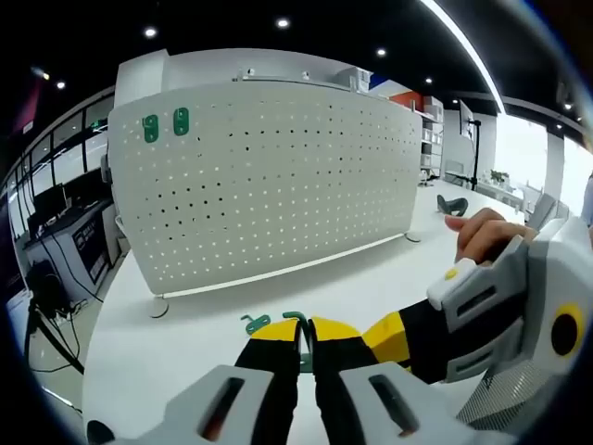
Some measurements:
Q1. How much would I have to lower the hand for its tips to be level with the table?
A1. 6.5 inches

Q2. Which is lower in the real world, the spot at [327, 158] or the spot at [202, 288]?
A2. The spot at [202, 288]

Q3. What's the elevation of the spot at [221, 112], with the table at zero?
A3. 12.6 inches

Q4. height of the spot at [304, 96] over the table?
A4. 13.7 inches

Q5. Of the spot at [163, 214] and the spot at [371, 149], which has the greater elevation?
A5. The spot at [371, 149]

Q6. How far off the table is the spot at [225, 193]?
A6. 7.3 inches

